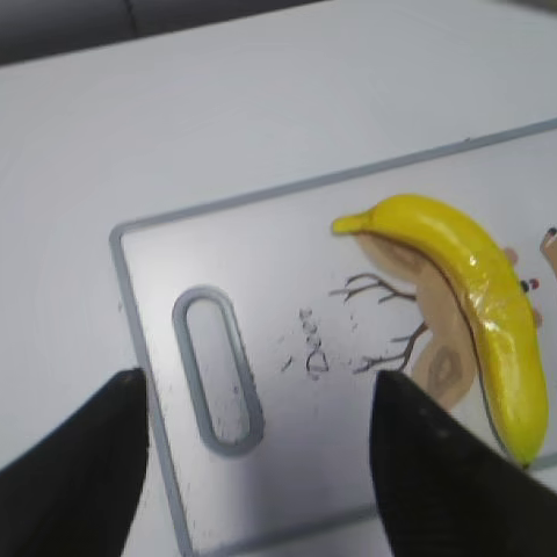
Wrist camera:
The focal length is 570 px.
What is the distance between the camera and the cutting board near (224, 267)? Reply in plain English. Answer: The depth is 38.1cm.
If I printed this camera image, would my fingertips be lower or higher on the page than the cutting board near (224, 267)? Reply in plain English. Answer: The fingertips are lower in the camera image.
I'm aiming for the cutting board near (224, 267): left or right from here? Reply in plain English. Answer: Left!
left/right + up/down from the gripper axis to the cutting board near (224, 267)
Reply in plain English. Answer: It's 2.1cm to the left and 6.4cm down.
